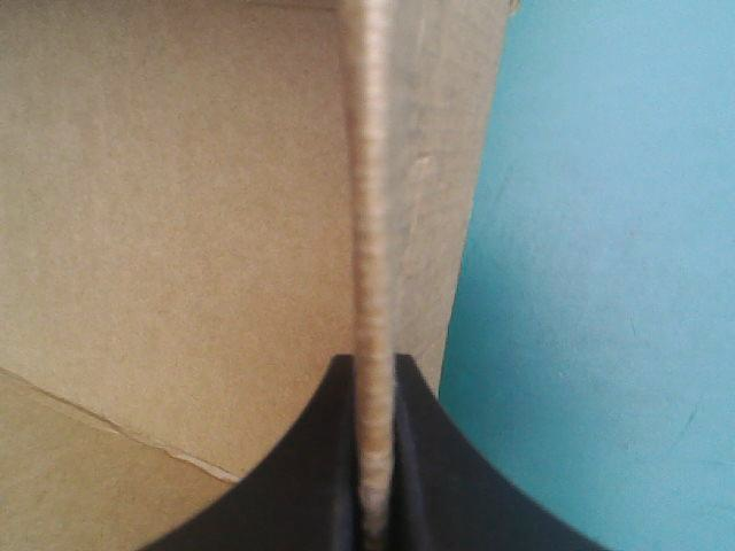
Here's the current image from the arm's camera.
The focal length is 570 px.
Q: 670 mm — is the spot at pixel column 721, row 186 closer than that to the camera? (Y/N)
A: Y
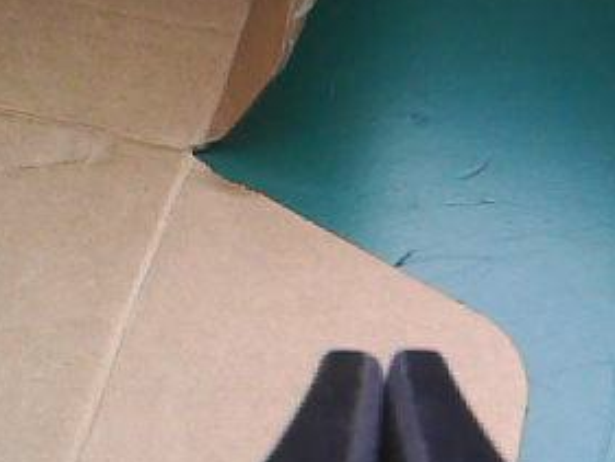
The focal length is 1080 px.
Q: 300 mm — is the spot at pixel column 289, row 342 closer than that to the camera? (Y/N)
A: Y
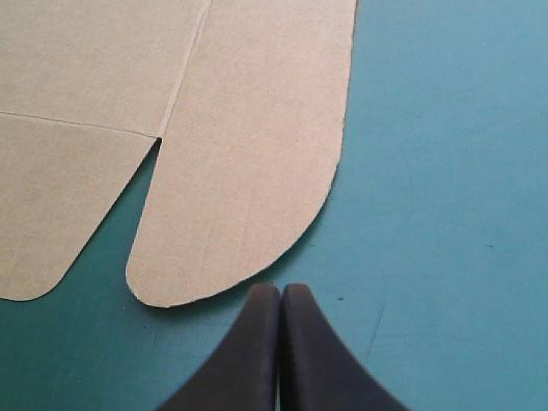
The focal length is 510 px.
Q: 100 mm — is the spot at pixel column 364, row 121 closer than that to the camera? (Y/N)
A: N
